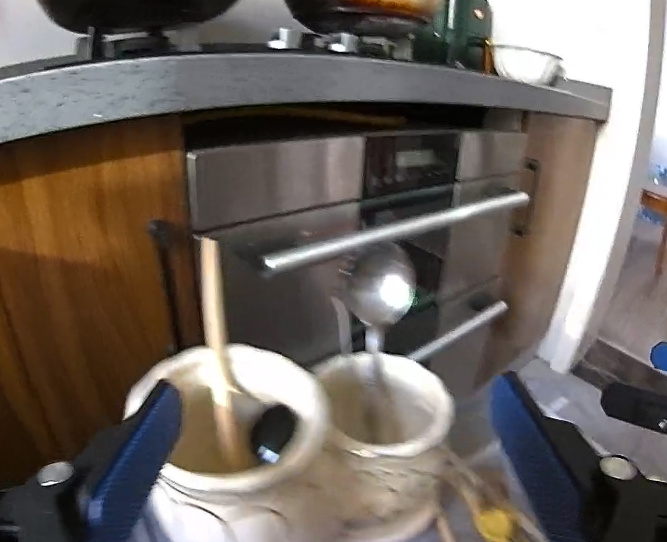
<question>Which lies at a shorter distance from the camera: the surface at (612, 252) or the surface at (119, 295)? Reply in plain English.</question>
<answer>the surface at (119, 295)</answer>
<question>nearer the camera? the surface at (58, 54) or the surface at (112, 26)
Reply in plain English.</question>
<answer>That's the surface at (112, 26).</answer>
<question>How much more remote from the camera is the surface at (543, 150) than the surface at (552, 89), in centimetres? Roughly is fine. Reply in plain English.</question>
<answer>The gap is 10 centimetres.</answer>
<question>depth of the surface at (538, 421)
Answer in centimetres. Roughly is fine. Reply in plain English.</question>
<answer>Maybe 9 centimetres.</answer>
<question>How far apart, point to point, are the surface at (538, 421) and the surface at (552, 89), in centimetres? Roughly is fine. Reply in plain English.</question>
<answer>I'd say 75 centimetres.</answer>
